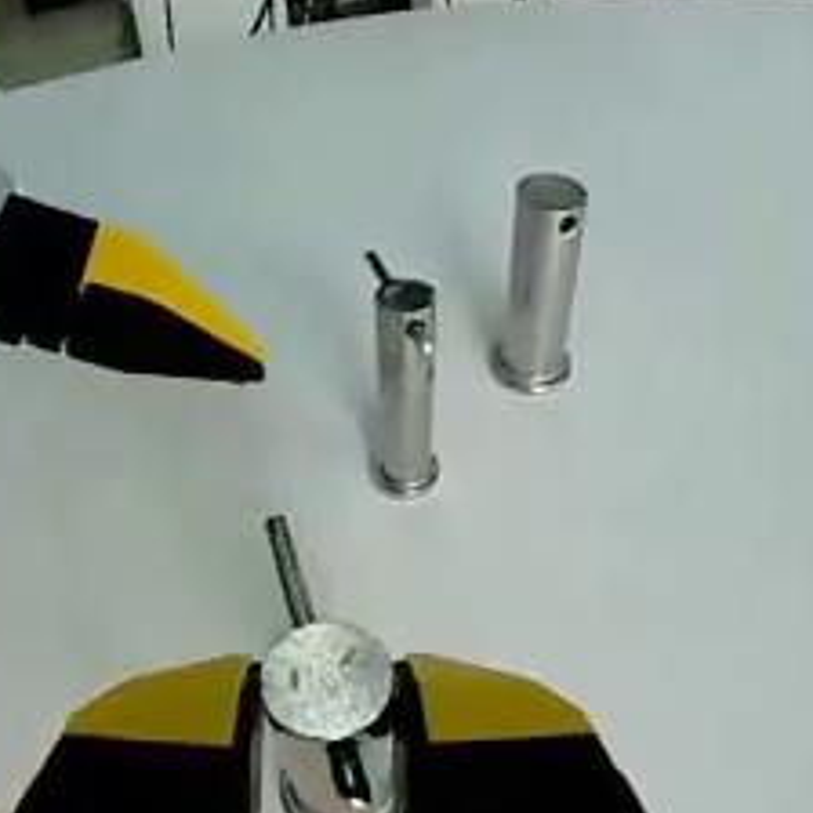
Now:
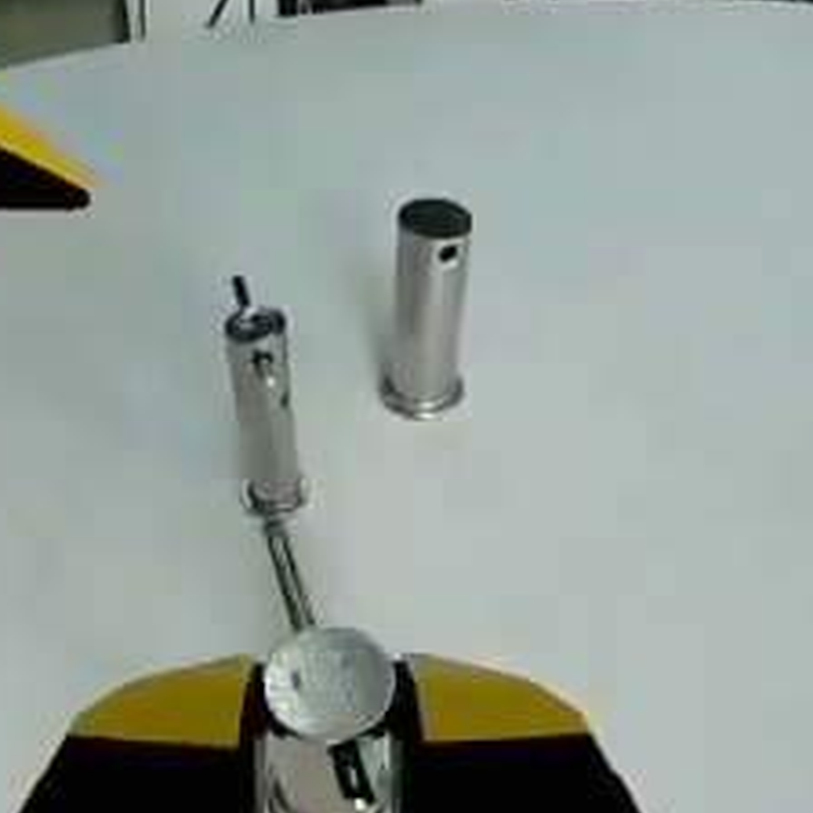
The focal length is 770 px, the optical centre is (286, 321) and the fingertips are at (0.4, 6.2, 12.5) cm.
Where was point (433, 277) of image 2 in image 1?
[551, 249]
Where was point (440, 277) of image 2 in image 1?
[558, 249]
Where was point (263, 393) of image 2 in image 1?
[413, 364]
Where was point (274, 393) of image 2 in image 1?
[425, 363]
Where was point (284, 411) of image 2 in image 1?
[428, 384]
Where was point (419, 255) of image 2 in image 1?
[538, 228]
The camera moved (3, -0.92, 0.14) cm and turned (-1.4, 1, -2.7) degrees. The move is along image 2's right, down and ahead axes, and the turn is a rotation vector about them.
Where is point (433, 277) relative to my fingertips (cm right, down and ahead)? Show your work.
In image 1: (551, 249)
Lens distortion: too large to triangulate
Estimated depth: about 19.6 cm
Right of the camera = (x - centre x) * depth / focal length = (433 - 286) * 19.6 / 770 = 3.7 cm
Down from the camera = (y - centre y) * depth / focal length = (277 - 321) * 19.6 / 770 = -1.1 cm
From the fingertips = (right, down, depth) - fingertips = (3.7, -1.1, 19.6) - (0.4, 6.2, 12.5) = (3.3, -7.3, 7.1) cm
Is that point where the fingertips would close? no
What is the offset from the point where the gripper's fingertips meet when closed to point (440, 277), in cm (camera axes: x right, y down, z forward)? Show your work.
In image 1: (558, 249)
Lens distortion: too large to triangulate
Estimated depth: about 19.6 cm
Right of the camera = (x - centre x) * depth / focal length = (440 - 286) * 19.6 / 770 = 3.9 cm
Down from the camera = (y - centre y) * depth / focal length = (277 - 321) * 19.6 / 770 = -1.1 cm
From the fingertips = (right, down, depth) - fingertips = (3.9, -1.1, 19.6) - (0.4, 6.2, 12.5) = (3.5, -7.3, 7.1) cm
Is that point where the fingertips would close? no
